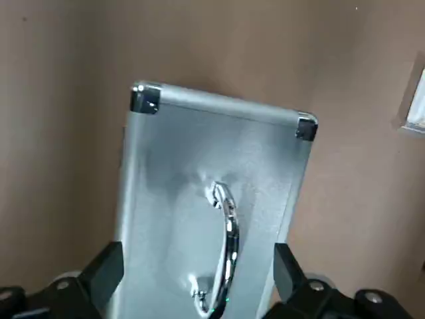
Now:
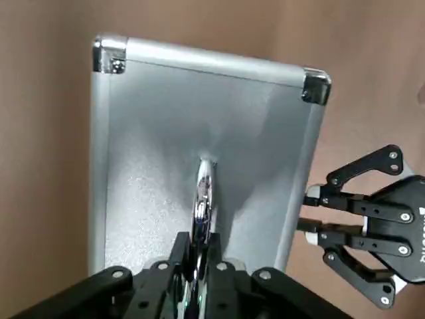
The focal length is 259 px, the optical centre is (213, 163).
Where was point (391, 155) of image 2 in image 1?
moved
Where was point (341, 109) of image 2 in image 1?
[327, 133]
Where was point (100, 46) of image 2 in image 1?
[138, 90]
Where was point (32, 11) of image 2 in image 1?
[54, 39]
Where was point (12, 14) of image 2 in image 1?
[37, 41]
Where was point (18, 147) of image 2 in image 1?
[32, 160]
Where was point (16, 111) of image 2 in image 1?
[33, 127]
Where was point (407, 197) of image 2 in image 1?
moved
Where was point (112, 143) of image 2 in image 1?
[140, 169]
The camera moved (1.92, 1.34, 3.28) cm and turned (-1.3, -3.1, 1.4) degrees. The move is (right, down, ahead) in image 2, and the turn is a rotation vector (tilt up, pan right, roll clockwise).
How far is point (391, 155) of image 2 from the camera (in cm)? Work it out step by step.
Same point in image 1: it moved, so can't triangulate
Estimated depth: about 19.7 cm
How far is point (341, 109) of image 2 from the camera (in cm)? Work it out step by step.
Same point in image 1: (327, 133)
Lens distortion: small
Corrected for the turn = (327, 133) rotated by (1.3, 3.1, -1.4) degrees = (344, 123)
Parallax in y = 123 - 109 = 14 px
Pixels from centre = 123 - 163 = -40 px
Depth = (focal length * move down - pixels from centre * move ahead) / parallax = (259 * 1.34 - (-40) * 3.28) / 14 = (347.06 - (-131.2)) / 14 = 478.26 / 14 = 34.2 cm
